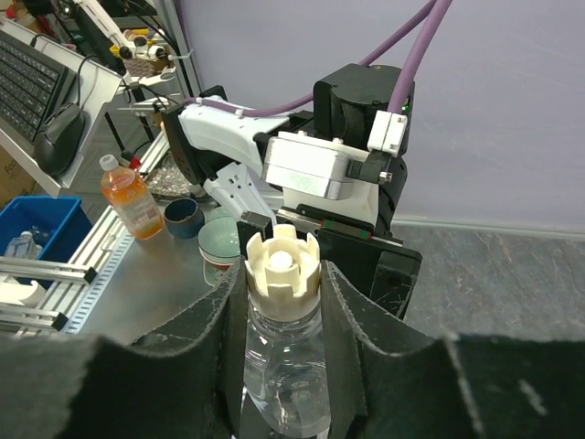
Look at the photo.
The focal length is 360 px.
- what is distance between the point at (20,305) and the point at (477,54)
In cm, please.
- Around 96.6 cm, point to point.
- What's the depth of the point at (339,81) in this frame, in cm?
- About 24.2 cm from the camera.
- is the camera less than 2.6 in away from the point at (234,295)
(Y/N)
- N.
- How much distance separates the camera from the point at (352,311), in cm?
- Estimated at 9.3 cm.
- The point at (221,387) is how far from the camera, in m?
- Roughly 0.068 m.
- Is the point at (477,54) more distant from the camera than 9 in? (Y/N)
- Y.
